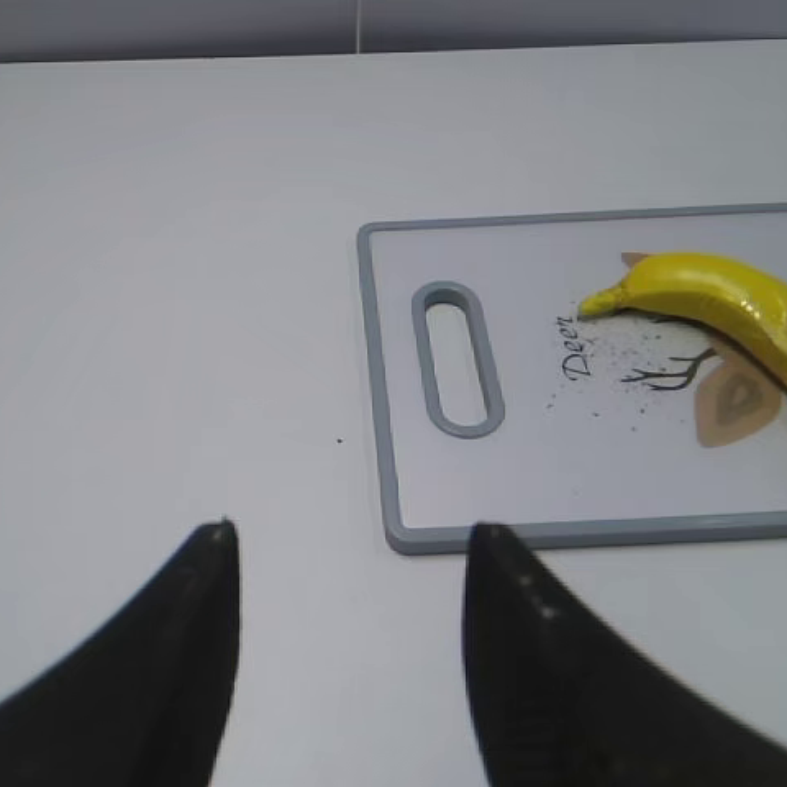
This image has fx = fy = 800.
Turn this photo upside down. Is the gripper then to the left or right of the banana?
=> right
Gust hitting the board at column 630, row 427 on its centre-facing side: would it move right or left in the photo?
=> right
